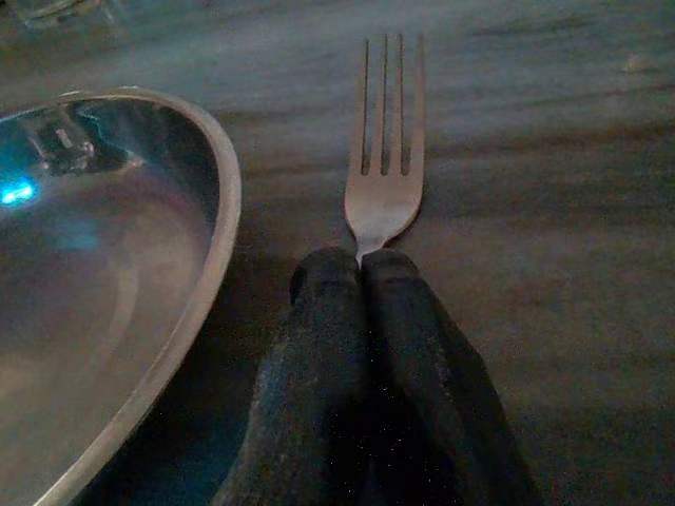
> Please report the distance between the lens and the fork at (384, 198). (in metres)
It's about 0.120 metres away.
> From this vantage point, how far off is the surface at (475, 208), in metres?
The depth is 0.111 metres.
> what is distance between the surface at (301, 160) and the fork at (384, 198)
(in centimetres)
Around 3.2 centimetres, point to point.
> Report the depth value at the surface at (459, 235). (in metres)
About 0.106 metres from the camera.
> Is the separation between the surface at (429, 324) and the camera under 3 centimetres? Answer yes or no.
No.
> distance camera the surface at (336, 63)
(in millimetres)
It's roughly 169 millimetres from the lens.
